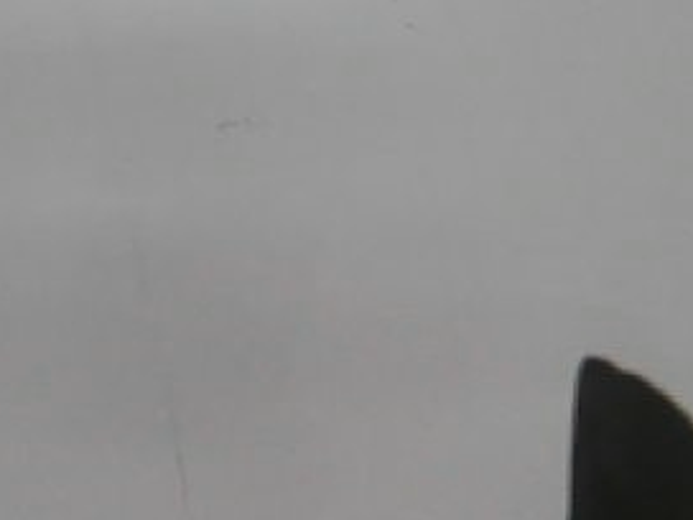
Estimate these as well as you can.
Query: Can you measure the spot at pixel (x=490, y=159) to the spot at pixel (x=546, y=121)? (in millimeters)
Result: 18 millimeters
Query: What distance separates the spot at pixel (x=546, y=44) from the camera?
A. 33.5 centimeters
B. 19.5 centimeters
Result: A.
